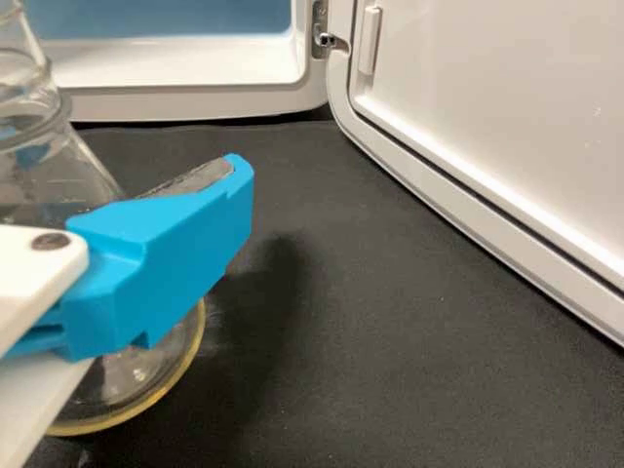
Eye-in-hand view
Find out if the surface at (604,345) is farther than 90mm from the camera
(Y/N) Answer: Y.
